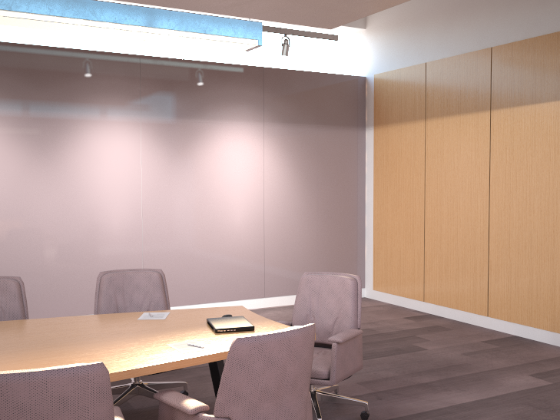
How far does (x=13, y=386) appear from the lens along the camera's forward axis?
2.36 m

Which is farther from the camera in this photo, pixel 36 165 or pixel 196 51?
pixel 196 51

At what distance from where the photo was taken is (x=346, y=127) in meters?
9.18

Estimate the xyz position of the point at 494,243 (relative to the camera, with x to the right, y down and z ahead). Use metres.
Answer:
(2.30, 0.36, 7.20)

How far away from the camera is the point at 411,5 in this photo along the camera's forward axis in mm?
8392

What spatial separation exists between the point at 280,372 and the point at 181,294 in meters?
5.34

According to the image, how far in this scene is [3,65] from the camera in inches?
284

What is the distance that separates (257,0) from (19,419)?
415 centimetres

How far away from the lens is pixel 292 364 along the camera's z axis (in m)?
3.02

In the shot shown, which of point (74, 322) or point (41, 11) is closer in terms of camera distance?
point (41, 11)

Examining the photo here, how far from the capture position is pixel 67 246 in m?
7.56

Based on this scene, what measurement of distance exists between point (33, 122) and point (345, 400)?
4.70 m

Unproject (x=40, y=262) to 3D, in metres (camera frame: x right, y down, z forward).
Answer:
(-2.56, 0.57, 7.44)

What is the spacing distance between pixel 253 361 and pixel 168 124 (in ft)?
18.1

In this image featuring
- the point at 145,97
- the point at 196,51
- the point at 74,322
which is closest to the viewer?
the point at 74,322

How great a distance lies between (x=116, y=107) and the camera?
776 centimetres

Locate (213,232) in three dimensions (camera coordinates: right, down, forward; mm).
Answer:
(-800, 272, 8348)

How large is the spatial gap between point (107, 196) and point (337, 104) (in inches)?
129

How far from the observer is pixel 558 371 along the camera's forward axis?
5620 millimetres

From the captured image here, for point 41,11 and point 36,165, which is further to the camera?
point 36,165

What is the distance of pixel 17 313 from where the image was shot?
4.69 metres

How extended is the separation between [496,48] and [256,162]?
125 inches

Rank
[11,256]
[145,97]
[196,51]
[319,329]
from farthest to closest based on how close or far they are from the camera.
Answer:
[196,51] > [145,97] > [11,256] > [319,329]
